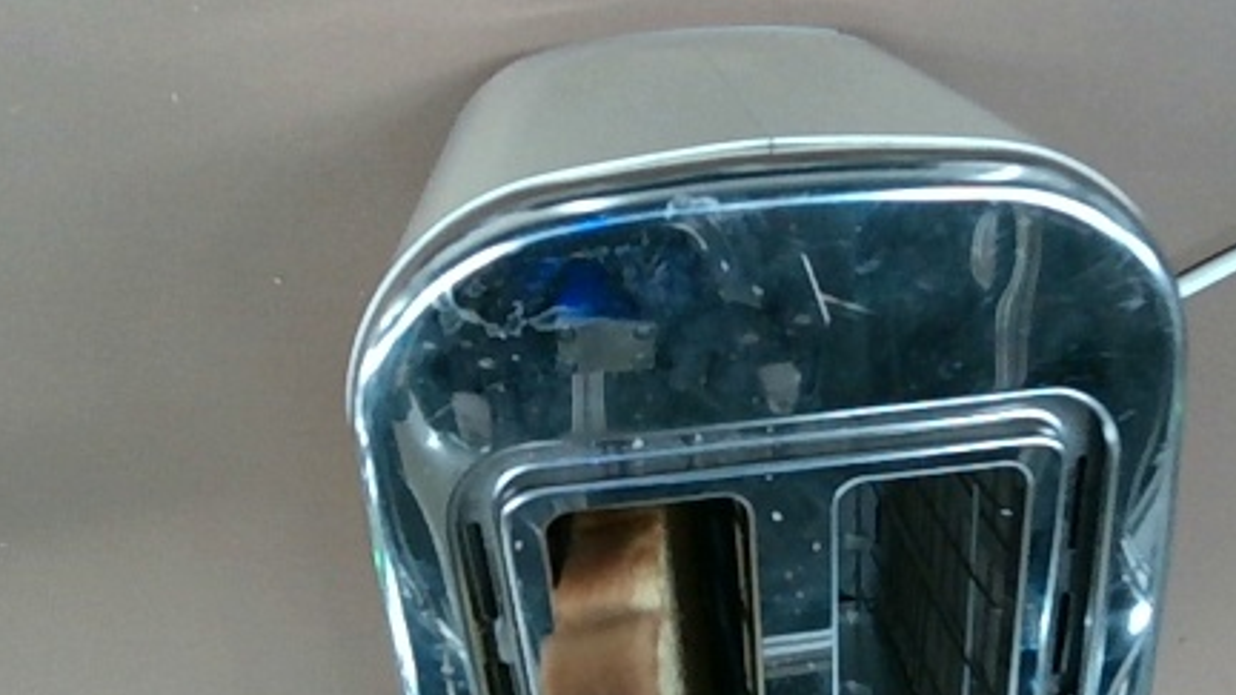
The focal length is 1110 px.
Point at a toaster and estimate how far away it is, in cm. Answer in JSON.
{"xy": [739, 278], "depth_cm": 17.7}
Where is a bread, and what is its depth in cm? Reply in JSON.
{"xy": [619, 664], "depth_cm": 18.3}
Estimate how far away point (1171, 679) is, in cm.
48.1
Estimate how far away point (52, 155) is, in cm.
31.9
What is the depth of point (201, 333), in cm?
35.0
